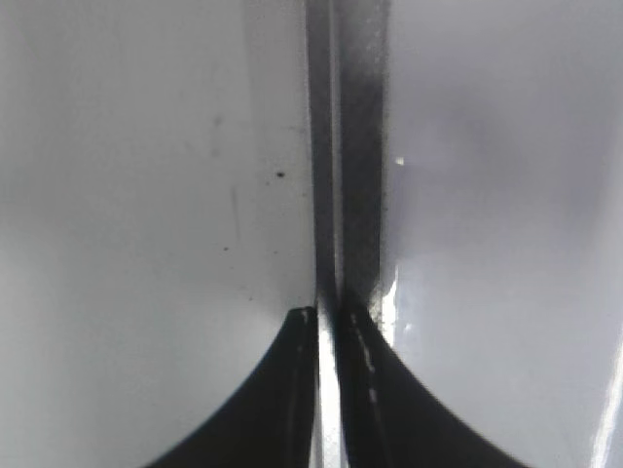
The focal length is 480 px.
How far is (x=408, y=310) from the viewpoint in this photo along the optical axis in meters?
0.120

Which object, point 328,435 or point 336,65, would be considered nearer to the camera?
point 336,65

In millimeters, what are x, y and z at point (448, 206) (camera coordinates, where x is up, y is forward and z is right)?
(3, 110, 31)

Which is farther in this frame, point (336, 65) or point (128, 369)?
point (128, 369)

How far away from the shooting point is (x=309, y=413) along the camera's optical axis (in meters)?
0.097

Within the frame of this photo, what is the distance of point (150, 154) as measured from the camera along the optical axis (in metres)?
0.108

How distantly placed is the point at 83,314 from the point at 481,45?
11.2 cm

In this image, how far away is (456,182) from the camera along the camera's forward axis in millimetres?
108

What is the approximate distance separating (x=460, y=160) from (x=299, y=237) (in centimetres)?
4.1

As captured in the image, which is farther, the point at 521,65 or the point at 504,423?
the point at 504,423

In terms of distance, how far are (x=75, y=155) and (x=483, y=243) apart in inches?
3.75

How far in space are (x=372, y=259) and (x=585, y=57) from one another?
2.43 inches

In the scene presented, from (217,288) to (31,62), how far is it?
0.064 metres

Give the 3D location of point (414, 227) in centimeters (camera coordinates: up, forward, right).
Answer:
(-0.2, 11.2, 2.4)

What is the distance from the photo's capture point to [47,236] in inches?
4.47

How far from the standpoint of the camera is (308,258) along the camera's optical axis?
0.381 ft

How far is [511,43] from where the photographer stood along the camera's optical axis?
0.097 metres

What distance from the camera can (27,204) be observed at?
11.1 centimetres

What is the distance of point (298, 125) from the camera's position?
0.104m

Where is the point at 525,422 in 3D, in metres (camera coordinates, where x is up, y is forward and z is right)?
(-0.057, 0.134, 0.059)

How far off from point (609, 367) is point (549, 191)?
5.5cm
